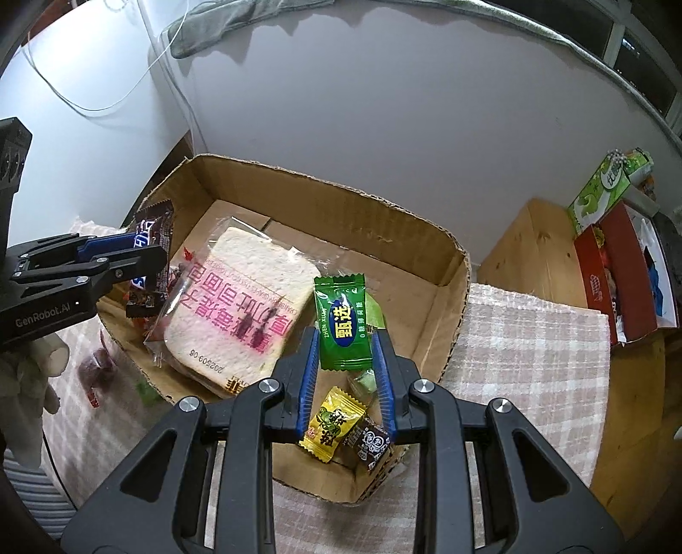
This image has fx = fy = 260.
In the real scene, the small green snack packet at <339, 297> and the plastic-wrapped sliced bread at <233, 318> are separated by 0.075 metres, point to point.
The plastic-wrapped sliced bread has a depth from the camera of 0.153 metres.
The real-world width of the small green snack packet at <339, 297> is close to 0.021 metres.
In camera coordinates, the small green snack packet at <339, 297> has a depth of 0.124 metres.
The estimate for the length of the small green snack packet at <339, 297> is 0.045 metres.
